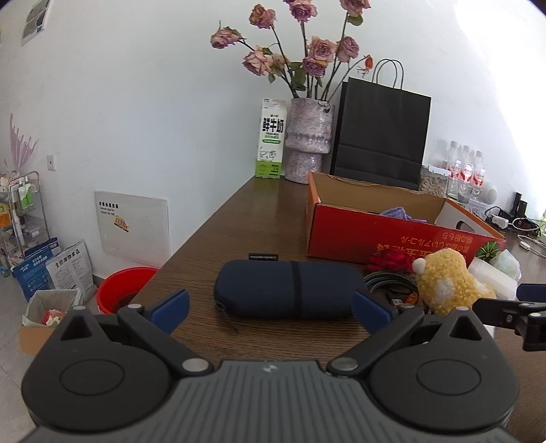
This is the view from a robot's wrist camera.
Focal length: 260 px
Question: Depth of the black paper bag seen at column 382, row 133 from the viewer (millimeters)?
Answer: 630mm

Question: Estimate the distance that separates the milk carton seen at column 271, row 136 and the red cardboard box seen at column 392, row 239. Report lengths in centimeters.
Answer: 50.4cm

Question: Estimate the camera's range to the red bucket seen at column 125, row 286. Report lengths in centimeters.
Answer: 95.7cm

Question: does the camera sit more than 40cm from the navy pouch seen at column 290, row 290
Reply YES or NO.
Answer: NO

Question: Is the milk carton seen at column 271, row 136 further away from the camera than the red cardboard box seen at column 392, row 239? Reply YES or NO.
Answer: YES

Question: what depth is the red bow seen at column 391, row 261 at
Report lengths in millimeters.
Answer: 271mm

